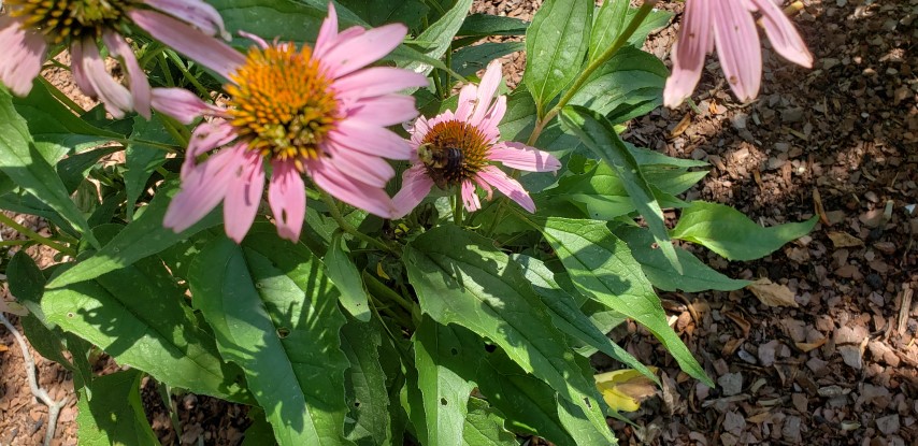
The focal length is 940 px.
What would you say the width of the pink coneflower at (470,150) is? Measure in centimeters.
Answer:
6.0 cm
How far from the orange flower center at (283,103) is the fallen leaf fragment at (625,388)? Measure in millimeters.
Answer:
341 mm
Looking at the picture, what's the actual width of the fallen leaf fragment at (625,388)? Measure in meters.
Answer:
0.026 m
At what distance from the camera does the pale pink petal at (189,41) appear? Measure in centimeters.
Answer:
30.9 cm
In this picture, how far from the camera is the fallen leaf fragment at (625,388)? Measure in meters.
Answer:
0.579 m
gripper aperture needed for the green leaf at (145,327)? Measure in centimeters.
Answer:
4.1 cm
